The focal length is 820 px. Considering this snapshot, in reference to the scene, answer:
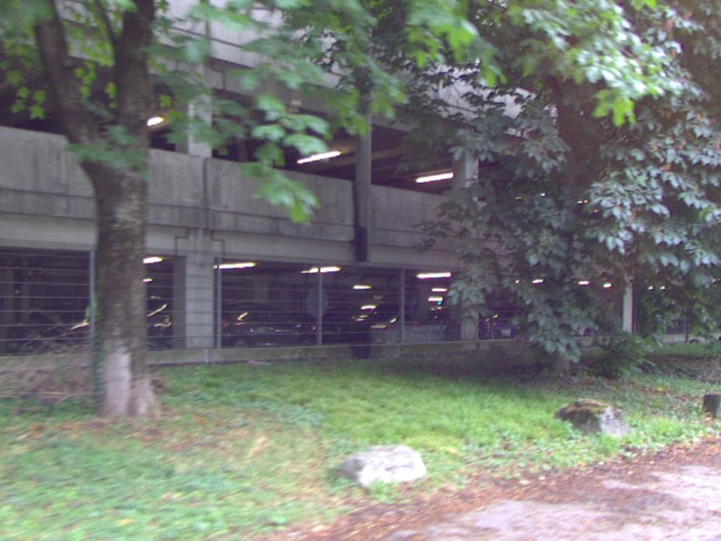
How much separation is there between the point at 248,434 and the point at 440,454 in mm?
1718

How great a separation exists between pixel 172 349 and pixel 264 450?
667 cm

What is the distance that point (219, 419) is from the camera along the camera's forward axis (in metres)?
7.75

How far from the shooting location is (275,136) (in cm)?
462

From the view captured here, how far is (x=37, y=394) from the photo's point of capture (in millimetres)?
8008

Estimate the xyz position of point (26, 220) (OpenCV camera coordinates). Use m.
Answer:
(-4.89, -0.73, 11.58)

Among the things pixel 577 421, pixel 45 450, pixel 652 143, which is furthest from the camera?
pixel 652 143

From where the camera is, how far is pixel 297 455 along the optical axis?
22.6 feet

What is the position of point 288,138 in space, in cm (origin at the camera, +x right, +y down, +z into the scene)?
(-40, -69, 452)

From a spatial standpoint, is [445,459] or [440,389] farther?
[440,389]

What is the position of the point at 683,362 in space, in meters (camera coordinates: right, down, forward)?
(6.63, 1.87, 18.26)

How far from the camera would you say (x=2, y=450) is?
19.8ft

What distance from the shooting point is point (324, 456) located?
700cm

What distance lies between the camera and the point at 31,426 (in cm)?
681

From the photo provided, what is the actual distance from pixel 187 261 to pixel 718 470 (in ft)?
28.5

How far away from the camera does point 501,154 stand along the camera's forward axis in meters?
11.5

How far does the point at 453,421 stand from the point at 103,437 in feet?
12.1

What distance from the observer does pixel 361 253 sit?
662 inches

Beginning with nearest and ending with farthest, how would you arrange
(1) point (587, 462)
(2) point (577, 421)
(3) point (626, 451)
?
(1) point (587, 462)
(3) point (626, 451)
(2) point (577, 421)

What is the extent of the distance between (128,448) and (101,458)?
20.0 inches

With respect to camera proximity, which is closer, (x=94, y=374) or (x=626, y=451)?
(x=94, y=374)

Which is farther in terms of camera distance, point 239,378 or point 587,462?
point 239,378

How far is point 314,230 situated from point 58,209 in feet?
17.5
